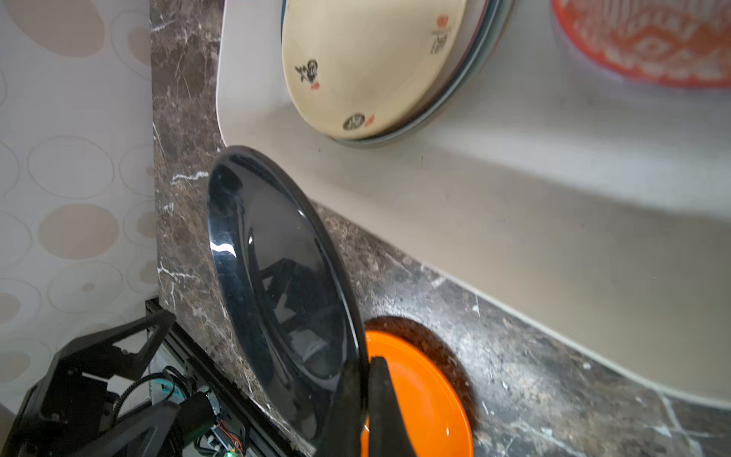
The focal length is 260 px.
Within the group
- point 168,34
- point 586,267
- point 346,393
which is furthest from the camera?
point 168,34

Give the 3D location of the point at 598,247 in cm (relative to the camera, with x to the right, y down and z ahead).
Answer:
(14.5, 1.2, 15.9)

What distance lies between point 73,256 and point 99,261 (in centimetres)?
3.9

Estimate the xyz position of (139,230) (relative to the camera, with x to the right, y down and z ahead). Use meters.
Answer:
(-0.498, 0.008, 0.564)

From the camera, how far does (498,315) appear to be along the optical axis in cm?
19.8

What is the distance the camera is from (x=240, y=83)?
9.24 inches

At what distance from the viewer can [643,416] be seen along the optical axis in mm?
159

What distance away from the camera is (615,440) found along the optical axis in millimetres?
168

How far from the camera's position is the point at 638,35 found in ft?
0.370

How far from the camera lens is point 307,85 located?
22.2 centimetres

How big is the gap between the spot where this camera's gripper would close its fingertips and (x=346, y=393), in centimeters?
2.1

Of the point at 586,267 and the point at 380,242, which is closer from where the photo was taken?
the point at 586,267

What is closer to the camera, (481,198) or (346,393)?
(346,393)

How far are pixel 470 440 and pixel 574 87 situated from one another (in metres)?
0.247

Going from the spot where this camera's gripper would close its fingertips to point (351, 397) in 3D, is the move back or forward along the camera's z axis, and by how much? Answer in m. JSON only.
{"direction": "back", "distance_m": 0.021}

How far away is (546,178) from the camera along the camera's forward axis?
6.65 inches

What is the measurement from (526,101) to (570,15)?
72mm

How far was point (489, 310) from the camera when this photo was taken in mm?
201

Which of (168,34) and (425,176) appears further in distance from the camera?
(168,34)

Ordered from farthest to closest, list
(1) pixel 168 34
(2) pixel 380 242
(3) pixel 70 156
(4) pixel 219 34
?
(3) pixel 70 156 → (1) pixel 168 34 → (4) pixel 219 34 → (2) pixel 380 242

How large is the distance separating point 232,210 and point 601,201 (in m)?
0.222

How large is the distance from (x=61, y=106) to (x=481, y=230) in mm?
670

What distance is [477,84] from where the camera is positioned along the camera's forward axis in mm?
186

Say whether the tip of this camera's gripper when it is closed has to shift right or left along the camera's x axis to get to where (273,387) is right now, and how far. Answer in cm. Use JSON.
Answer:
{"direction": "left", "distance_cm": 5.7}

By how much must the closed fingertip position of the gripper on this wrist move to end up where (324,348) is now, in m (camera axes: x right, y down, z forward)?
(-0.020, 0.009, 0.040)

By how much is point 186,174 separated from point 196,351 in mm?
315

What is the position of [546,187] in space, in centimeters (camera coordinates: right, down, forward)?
(12.0, -2.4, 16.9)
